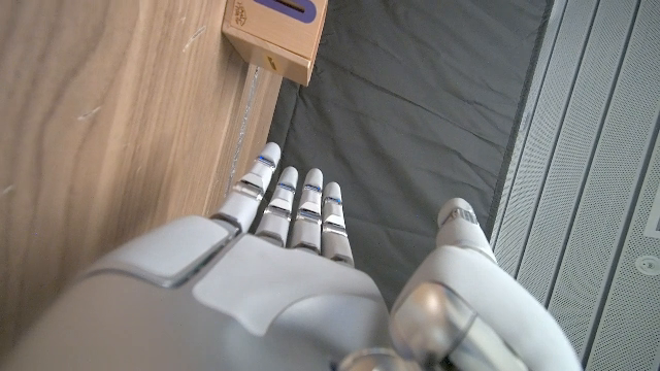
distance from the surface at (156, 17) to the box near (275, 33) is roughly 0.12 m
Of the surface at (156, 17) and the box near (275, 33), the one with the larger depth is the box near (275, 33).
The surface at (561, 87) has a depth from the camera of 1.41 m.
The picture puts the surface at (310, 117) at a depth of 0.67 m.
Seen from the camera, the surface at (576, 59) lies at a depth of 1.38 m.
